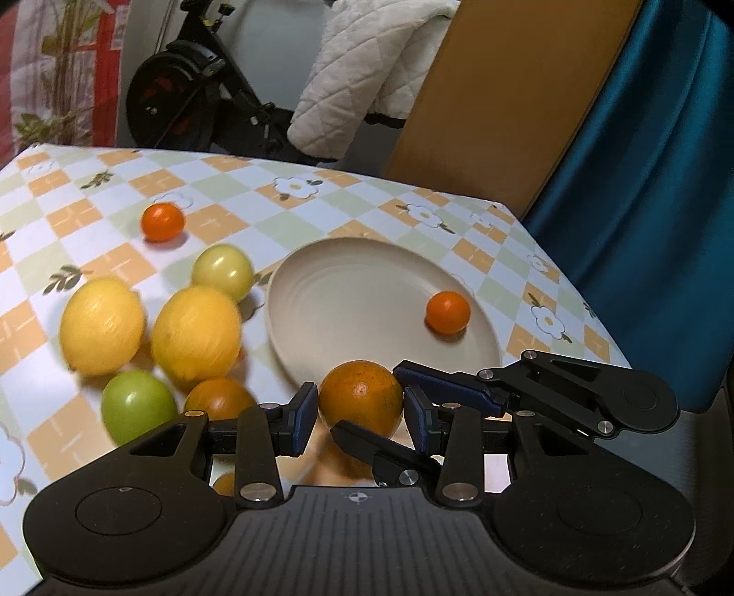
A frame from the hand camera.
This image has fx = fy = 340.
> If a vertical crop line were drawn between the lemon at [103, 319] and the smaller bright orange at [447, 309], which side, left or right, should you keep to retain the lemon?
Left.
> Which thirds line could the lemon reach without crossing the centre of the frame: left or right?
Left.
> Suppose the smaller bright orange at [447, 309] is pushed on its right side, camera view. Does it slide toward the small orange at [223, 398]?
Yes.
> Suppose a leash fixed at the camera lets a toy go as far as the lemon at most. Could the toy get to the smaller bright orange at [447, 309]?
No.
